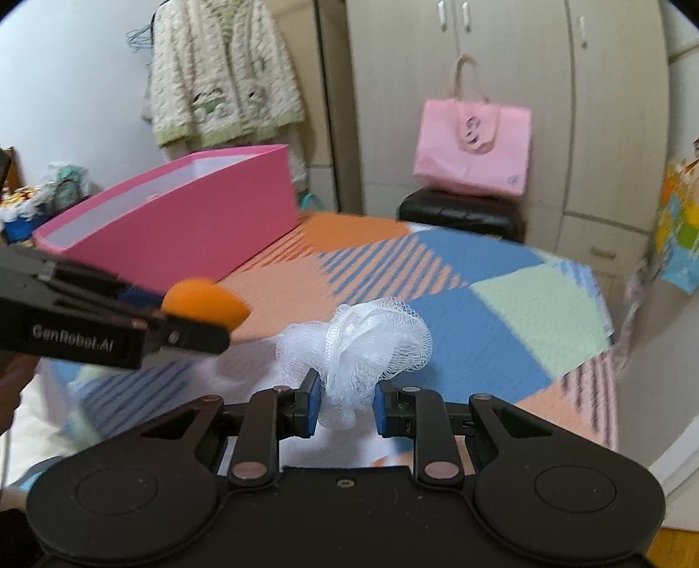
### Depth reading at point (528, 353) in metres? Return JSON.
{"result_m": 0.205}

### Less than 0.63 m between the lens and point (188, 153)? Return JSON.
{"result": false}

### Does the camera see point (113, 216) at a greater distance than point (617, 393)? Return JSON.
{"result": true}

### What's the camera depth reading for point (323, 408) in metres? Return JSON.
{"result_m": 0.138}

### Compare the depth of point (288, 241) and point (559, 141). Which is farther? Return JSON.
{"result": "point (559, 141)"}

### How much is the distance from point (559, 141) to point (188, 153) in metres? Return JSON.
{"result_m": 1.182}

